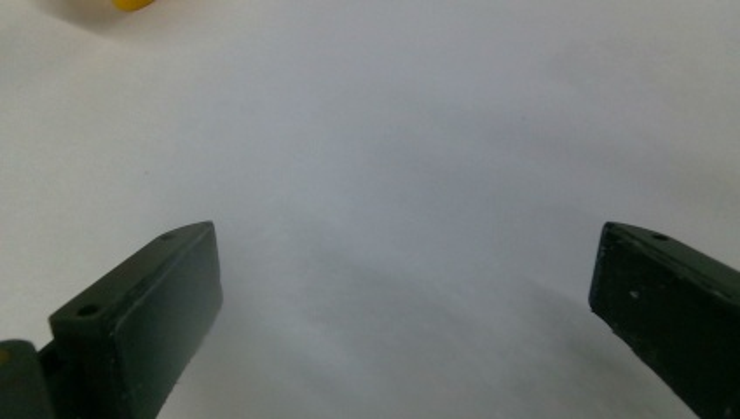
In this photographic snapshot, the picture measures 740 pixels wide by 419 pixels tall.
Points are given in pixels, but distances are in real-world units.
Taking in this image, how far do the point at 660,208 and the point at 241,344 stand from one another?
14.2cm

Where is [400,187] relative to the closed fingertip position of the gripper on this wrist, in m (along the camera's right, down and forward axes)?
(0.003, -0.014, 0.027)

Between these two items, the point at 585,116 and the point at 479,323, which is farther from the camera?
the point at 585,116

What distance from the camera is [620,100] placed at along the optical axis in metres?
0.146

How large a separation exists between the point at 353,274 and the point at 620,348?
0.080 m

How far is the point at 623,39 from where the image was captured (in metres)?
0.161

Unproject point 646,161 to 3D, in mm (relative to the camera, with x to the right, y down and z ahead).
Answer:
(97, -17, 132)

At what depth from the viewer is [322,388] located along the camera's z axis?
4.32 inches

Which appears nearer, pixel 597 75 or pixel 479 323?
pixel 479 323

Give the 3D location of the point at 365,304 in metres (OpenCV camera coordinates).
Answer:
(-0.001, 0.030, 0.120)

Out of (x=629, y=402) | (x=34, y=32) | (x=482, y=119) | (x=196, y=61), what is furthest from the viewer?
(x=34, y=32)

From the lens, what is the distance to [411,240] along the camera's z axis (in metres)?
0.129

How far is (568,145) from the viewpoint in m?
0.139

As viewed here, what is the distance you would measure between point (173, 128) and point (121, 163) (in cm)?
2.6

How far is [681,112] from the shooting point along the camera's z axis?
0.459 ft

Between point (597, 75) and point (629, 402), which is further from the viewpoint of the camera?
point (597, 75)

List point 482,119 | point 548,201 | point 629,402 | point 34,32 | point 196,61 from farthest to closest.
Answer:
point 34,32, point 196,61, point 482,119, point 548,201, point 629,402

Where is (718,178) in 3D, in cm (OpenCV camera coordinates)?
(11.6, -1.0, 12.5)

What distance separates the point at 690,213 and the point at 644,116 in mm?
42

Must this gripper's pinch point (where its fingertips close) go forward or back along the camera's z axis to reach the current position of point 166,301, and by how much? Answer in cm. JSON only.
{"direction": "back", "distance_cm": 4.3}

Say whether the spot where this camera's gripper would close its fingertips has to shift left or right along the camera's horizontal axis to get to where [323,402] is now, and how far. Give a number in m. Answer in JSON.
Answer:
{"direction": "left", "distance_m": 0.022}

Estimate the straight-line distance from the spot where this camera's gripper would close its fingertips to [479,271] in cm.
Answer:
3.0

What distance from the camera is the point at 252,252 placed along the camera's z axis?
0.134 metres

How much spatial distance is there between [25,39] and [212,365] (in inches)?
9.19

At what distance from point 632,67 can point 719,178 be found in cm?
5.6

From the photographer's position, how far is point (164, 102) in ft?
0.584

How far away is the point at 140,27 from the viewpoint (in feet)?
0.691
